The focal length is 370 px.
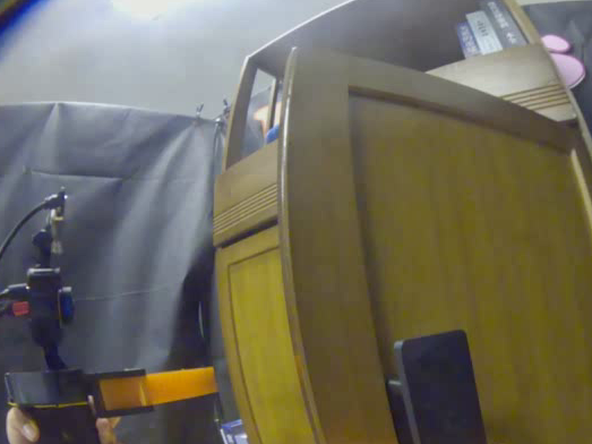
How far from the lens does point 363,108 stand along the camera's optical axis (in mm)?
199

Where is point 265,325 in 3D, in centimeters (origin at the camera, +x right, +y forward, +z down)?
(-4.8, 48.9, 15.6)

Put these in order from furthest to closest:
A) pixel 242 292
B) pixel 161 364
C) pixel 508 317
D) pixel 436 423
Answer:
pixel 161 364 > pixel 242 292 > pixel 508 317 > pixel 436 423

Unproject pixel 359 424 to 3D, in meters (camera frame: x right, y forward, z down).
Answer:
(0.020, 0.128, 0.094)

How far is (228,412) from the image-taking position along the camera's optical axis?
3.041 ft

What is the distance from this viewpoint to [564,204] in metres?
0.227

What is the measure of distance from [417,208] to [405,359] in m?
0.102

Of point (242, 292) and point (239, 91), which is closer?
point (242, 292)

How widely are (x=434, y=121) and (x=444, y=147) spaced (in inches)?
0.90

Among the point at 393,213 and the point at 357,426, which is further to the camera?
the point at 393,213

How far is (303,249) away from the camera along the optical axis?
156 mm

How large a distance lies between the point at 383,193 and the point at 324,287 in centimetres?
6.3

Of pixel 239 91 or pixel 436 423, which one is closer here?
pixel 436 423

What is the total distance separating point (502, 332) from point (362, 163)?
13.0 centimetres

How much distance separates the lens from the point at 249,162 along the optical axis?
0.592 metres

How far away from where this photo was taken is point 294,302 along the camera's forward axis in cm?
14.5

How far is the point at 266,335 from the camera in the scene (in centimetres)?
48.4

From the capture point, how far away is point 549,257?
0.200 metres

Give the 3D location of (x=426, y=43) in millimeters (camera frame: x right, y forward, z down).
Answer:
(240, 738, -497)

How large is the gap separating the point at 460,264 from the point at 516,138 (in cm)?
14.2

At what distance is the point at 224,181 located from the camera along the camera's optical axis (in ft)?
2.059

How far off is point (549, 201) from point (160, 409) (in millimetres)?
1164

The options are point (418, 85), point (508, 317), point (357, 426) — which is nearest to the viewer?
point (357, 426)
